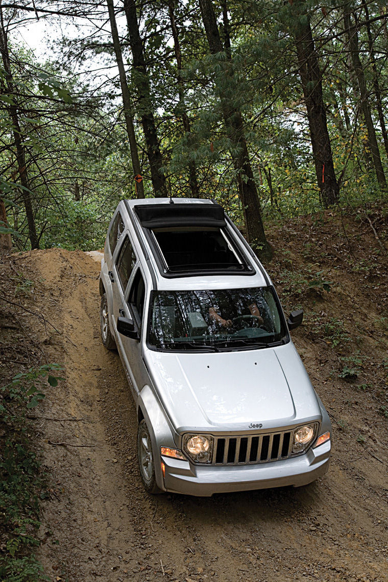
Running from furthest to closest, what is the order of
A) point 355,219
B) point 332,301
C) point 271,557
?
point 355,219
point 332,301
point 271,557

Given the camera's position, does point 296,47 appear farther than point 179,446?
Yes

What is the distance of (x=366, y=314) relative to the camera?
8.88 m

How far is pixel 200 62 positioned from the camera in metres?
9.02

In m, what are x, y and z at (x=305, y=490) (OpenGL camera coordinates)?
(1.17, -2.11, -4.88)

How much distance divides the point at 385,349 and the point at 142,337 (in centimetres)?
487

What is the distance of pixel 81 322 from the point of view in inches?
333

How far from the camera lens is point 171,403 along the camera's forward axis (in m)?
4.33

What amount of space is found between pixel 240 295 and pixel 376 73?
22.6ft

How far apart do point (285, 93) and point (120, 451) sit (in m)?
9.08

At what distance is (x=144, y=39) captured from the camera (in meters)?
13.4

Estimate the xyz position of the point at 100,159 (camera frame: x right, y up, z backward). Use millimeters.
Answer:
(-3046, 4298, -15094)

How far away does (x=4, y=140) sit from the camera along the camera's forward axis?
17297 mm

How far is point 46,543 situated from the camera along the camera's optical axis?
3.93 m

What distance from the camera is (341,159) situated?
1107 centimetres

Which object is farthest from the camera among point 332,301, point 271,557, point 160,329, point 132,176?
point 132,176

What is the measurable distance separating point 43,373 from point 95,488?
1.46m

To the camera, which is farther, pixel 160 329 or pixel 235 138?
pixel 235 138

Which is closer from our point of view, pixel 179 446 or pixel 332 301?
pixel 179 446

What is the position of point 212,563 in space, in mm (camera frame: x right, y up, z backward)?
(159, -2322, -3936)

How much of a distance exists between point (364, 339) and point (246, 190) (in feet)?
14.3

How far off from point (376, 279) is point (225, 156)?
491cm

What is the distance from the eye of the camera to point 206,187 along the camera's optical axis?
514 inches
